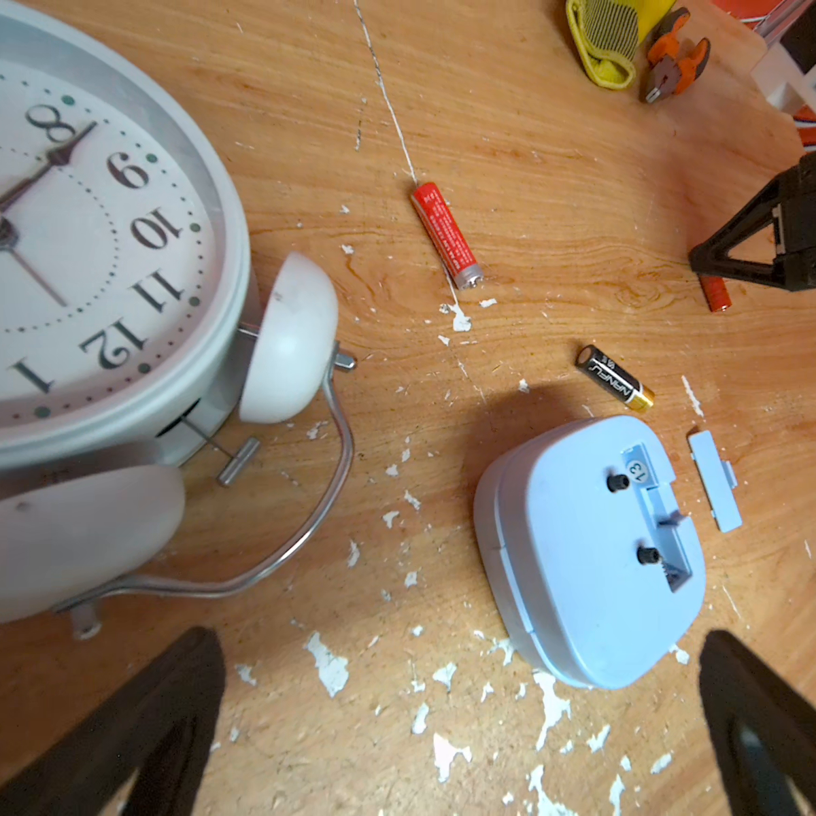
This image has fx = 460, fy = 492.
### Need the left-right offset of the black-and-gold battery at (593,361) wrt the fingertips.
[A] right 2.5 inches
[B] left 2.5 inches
[A]

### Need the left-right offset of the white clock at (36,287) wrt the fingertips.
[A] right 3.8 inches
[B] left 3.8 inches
[B]

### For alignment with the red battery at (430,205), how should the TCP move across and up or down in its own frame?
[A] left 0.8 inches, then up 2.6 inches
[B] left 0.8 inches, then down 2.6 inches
[A]

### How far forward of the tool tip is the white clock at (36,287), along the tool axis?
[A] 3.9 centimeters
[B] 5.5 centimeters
[A]

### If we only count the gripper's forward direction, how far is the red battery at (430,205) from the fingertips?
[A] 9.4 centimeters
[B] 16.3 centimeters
[B]

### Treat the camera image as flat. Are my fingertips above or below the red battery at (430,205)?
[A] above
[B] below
[B]

